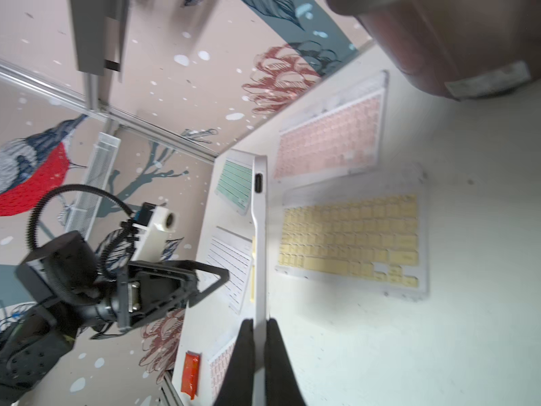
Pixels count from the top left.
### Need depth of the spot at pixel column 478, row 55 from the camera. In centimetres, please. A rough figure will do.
approximately 18 cm

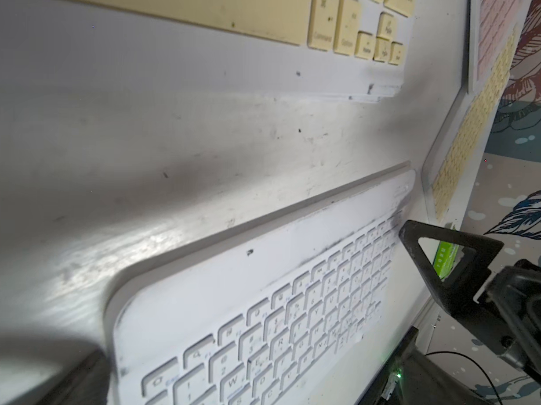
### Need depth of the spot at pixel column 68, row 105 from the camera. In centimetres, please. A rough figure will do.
approximately 6 cm

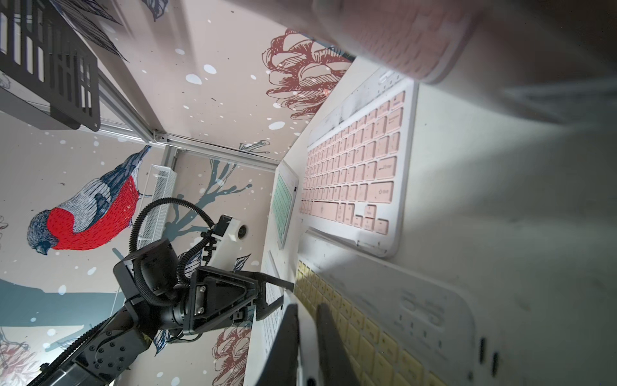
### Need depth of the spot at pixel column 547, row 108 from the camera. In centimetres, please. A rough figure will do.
approximately 8 cm

